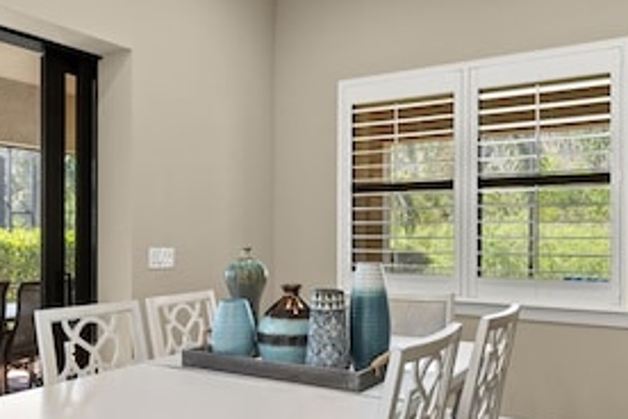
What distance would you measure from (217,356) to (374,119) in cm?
237

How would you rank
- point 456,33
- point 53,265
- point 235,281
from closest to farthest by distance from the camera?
point 235,281, point 53,265, point 456,33

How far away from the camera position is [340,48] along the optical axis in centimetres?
418

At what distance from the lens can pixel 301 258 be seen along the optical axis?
423 cm

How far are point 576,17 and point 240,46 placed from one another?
6.69 ft

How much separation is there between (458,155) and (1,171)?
3.54m

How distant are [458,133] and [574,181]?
2.32ft

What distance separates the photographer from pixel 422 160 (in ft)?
12.7

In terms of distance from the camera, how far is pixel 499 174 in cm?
363

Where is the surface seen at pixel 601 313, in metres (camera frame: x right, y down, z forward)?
(1.53, 0.56, 3.31)

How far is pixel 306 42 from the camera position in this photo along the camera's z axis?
4.32 meters

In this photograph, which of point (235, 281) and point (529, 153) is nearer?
point (235, 281)

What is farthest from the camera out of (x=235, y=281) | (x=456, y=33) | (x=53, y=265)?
(x=456, y=33)

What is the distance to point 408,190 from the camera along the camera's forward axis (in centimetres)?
392

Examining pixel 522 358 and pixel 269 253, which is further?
pixel 269 253

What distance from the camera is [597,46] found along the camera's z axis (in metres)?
3.40

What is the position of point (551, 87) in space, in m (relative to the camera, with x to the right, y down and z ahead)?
(1.32, -0.67, 3.51)

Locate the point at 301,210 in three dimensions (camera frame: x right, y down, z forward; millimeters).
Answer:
(-100, 18, 4259)

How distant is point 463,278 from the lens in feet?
12.2

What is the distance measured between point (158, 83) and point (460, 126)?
5.93 feet

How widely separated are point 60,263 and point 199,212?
879mm

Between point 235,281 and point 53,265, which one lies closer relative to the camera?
point 235,281

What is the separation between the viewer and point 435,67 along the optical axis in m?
3.84
